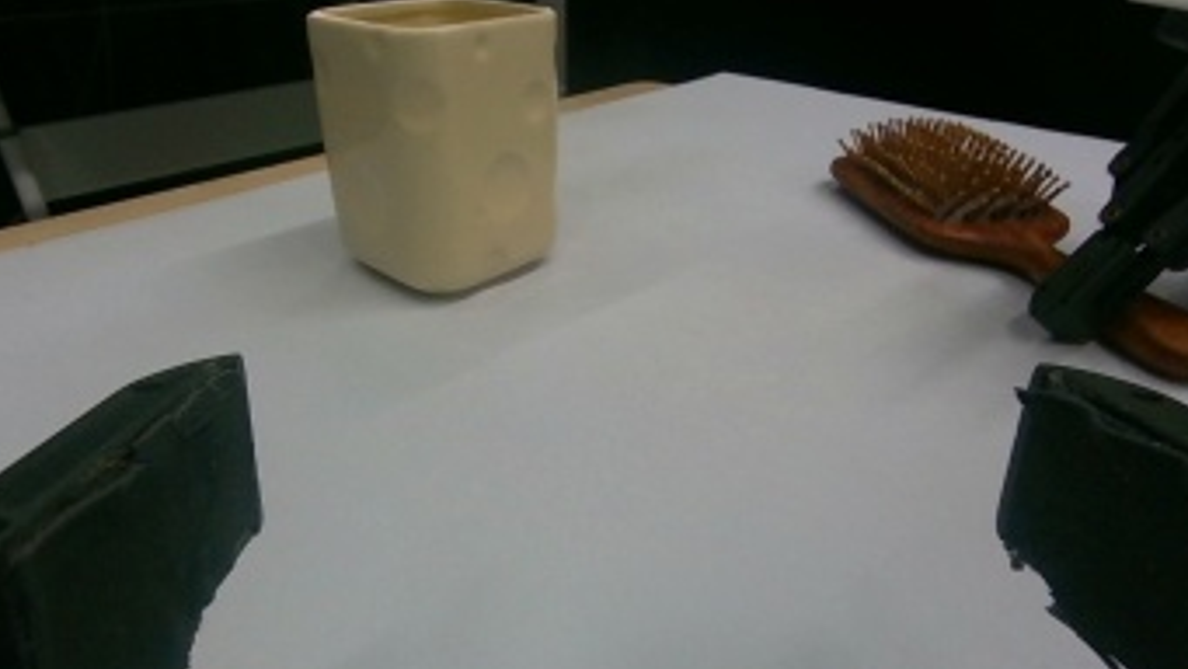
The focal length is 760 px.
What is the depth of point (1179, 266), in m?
0.28
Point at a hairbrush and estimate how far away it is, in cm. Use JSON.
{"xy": [956, 189], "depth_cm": 37.8}
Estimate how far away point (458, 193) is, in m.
0.30
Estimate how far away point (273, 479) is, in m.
0.23
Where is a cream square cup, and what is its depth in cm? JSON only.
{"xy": [430, 64], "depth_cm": 27.6}
